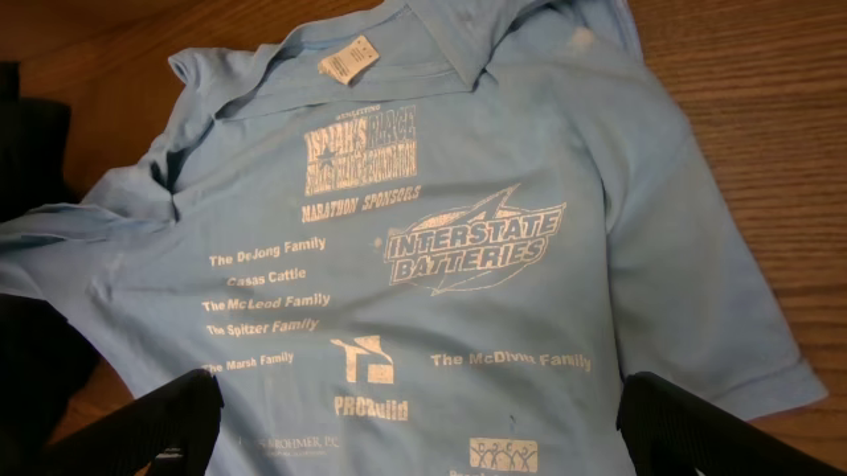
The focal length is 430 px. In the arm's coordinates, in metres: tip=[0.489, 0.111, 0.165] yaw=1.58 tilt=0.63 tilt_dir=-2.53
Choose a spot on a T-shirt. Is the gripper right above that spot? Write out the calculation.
T-shirt: pixel (425, 243)
Going straight down, the gripper lands at: (526, 320)
Offset right in the picture ≈ -0.063 m
Offset up in the picture ≈ 0.044 m
Picture right, in the arm's axes = (cos(yaw), sin(yaw)) = (cos(1.58), sin(1.58)) = (-0.009, 1.000)
Picture up, in the arm's axes = (-sin(yaw), cos(yaw)) = (-1.000, -0.009)
Move = offset right * picture right + offset up * picture up = -0.063 * (-0.009, 1.000) + 0.044 * (-1.000, -0.009) = (-0.043, -0.063) m
Goal = tip + move = (0.489, 0.111) + (-0.043, -0.063) = (0.446, 0.048) m
Length of the move = sqrt((-0.043)^2 + (-0.063)^2) = 0.076 m
Lined up (within 0.02 m)? 0.076 >= 0.02, so no
